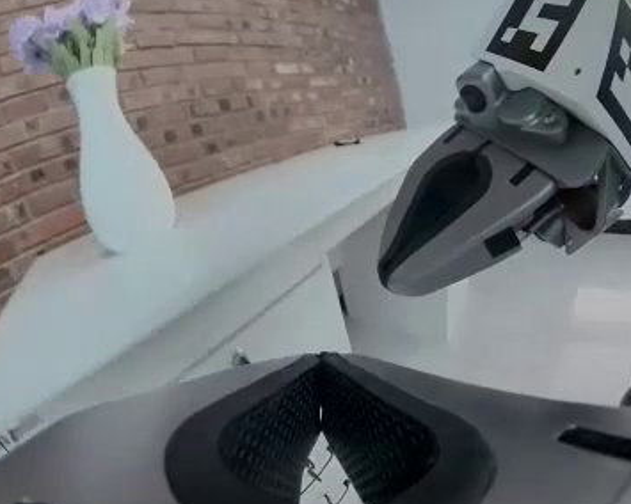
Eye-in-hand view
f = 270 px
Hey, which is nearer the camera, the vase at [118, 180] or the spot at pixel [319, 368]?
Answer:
the spot at pixel [319, 368]
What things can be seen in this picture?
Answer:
Vase, flowers, white cabinet, wall, robot grippers
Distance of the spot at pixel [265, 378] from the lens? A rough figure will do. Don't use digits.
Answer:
nine centimetres
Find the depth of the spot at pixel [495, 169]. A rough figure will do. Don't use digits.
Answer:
thirteen centimetres
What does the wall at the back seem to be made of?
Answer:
Brick
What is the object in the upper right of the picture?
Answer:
It is a grey robot gripper with black and white markers on it.
